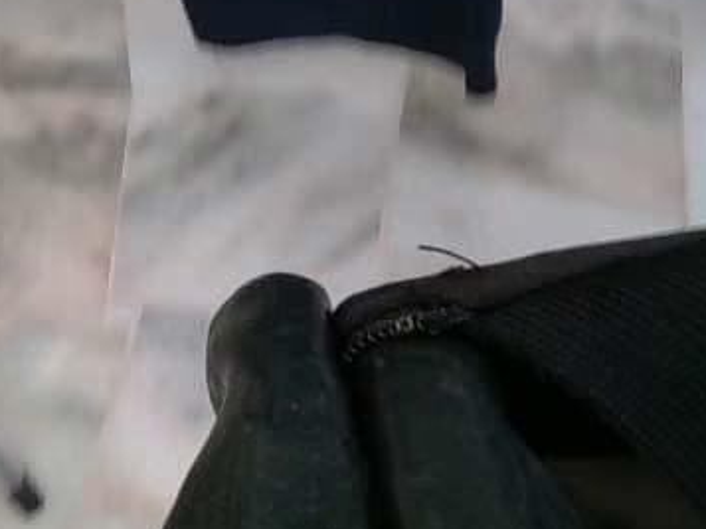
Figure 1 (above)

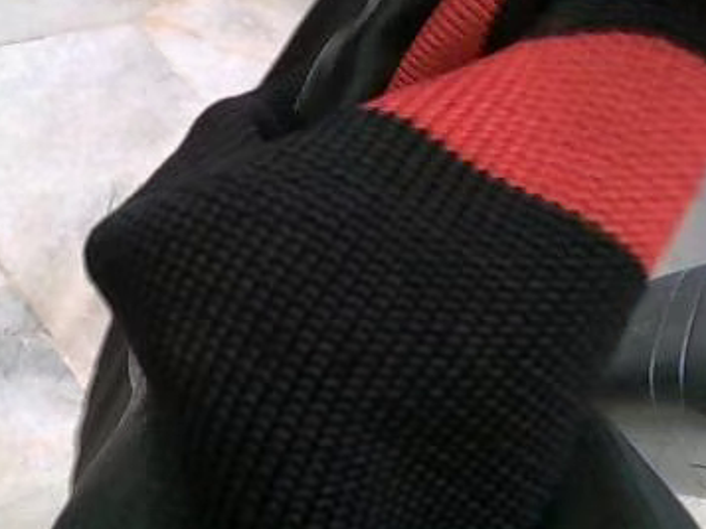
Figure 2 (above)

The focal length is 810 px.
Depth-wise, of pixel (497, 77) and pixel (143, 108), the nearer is pixel (497, 77).
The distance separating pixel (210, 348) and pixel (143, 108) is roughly 38.6 inches.
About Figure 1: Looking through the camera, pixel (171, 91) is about 40.0 inches away.
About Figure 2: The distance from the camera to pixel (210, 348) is 2.2 inches.
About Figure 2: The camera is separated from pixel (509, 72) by 2.6 inches.
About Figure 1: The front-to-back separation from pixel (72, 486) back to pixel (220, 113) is 9.0 inches.
